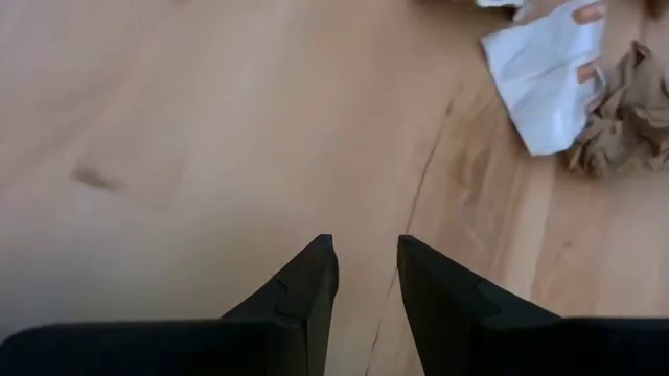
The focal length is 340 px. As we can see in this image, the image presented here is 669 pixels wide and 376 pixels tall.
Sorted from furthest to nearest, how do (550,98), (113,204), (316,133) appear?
(550,98) → (316,133) → (113,204)

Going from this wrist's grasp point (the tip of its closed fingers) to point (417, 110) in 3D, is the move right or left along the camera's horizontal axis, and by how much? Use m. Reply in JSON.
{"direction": "right", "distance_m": 0.032}

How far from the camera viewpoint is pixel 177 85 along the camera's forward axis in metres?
0.149

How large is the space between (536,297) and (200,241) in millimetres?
176

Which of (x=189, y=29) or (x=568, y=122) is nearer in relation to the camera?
(x=189, y=29)

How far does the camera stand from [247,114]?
0.155m

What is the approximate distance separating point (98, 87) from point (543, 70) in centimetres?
22.2

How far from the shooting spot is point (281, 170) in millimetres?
156

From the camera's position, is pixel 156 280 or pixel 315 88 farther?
pixel 315 88

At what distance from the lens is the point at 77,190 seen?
134mm

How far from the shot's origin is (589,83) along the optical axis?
19.0 centimetres

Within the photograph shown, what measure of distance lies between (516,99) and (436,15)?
0.066m

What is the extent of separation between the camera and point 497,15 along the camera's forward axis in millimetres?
200

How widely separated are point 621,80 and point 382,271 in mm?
187

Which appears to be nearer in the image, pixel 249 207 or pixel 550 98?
pixel 249 207

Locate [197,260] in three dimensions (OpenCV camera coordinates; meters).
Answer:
(-0.059, 0.029, 0.142)

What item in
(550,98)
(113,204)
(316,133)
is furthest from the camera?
(550,98)

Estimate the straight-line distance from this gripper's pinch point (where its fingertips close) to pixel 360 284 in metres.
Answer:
0.055

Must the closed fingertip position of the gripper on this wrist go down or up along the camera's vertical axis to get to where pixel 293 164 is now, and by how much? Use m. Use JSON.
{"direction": "up", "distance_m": 0.032}

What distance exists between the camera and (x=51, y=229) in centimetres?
13.0

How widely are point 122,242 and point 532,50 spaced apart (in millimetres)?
230

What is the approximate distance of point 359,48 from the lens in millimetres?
174

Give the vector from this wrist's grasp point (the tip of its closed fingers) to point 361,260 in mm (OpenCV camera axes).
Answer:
(1, 14, 51)

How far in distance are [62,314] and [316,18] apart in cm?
17.0

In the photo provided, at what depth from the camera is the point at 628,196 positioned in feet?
0.685

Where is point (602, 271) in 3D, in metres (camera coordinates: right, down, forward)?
(0.156, 0.047, 0.197)

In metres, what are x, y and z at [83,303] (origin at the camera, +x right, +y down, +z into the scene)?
(-0.099, 0.043, 0.130)
